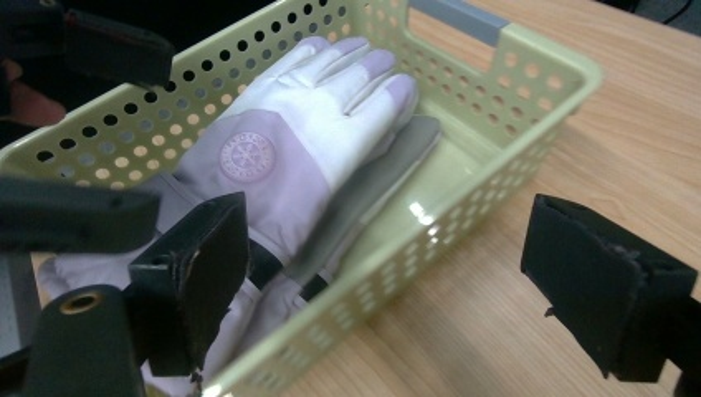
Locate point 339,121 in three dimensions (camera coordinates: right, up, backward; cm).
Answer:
(-0.5, 4.5, -20.6)

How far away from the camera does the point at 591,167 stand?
0.241 m

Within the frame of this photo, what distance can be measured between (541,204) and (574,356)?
0.490 feet

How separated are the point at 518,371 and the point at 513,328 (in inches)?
0.85

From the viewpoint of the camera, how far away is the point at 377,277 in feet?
0.529

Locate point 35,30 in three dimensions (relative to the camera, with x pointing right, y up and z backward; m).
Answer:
(-0.123, 0.066, -0.140)

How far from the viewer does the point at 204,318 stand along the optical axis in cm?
7.3

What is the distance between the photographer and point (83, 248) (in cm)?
9.9

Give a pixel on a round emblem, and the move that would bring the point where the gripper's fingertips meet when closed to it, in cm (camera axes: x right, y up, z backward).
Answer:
(247,154), offset (-6.4, 3.2, -8.2)

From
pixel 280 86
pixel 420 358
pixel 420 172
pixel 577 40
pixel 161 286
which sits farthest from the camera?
pixel 577 40

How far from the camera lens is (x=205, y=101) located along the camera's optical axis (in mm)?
271

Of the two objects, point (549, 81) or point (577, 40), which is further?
point (577, 40)

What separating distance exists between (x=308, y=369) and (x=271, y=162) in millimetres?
115

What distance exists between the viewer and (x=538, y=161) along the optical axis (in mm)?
212

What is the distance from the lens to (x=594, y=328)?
65mm

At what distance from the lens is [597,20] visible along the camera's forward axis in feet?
1.045

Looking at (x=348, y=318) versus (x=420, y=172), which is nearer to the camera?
(x=348, y=318)

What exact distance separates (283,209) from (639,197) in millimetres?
220
